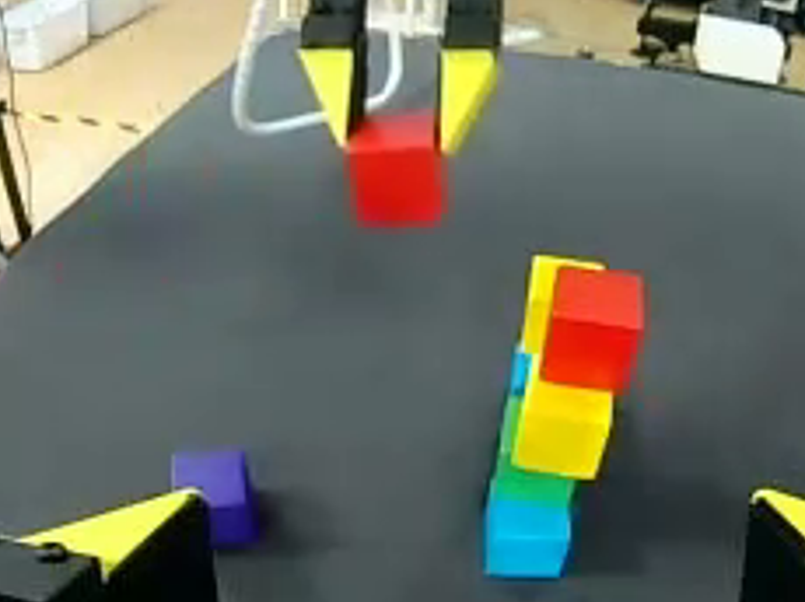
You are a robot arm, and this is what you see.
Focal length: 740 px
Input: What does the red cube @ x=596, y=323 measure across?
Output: Roughly 3.0 cm
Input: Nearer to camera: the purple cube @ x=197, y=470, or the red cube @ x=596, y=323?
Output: The red cube
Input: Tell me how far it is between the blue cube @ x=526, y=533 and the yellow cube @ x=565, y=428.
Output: Roughly 5.5 cm
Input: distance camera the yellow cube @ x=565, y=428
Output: Roughly 24.3 cm
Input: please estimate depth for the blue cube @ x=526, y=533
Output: Roughly 26.7 cm
